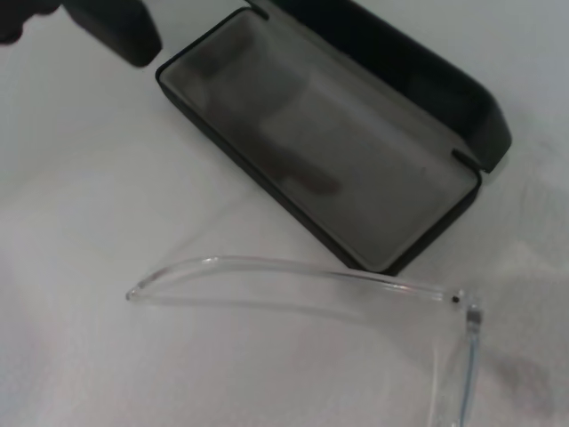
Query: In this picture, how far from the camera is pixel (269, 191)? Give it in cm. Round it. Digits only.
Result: 25
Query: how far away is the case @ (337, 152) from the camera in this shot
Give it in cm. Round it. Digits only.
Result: 26
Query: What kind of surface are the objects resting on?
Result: They are resting on a plain, pale whitish-grey surface.
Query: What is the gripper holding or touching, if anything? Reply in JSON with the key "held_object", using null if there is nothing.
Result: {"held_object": null}
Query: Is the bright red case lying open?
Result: The case is open, but it is black with a grey lining, not bright red.
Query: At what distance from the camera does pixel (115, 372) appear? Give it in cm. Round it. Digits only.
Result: 22
